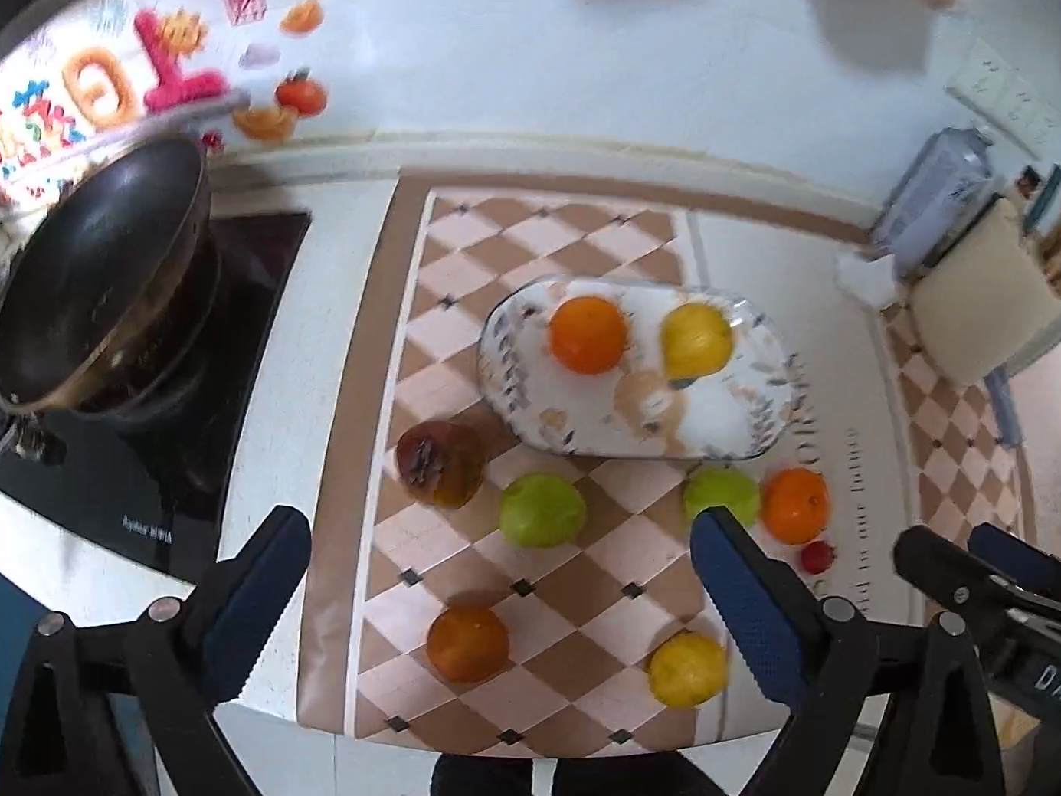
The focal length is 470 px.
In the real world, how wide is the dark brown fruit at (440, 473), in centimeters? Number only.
6.5

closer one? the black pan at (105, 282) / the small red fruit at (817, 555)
small red fruit

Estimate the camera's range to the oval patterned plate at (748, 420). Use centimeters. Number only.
36.4

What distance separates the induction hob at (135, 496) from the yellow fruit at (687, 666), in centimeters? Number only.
48.8

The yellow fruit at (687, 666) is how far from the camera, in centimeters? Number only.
25.0

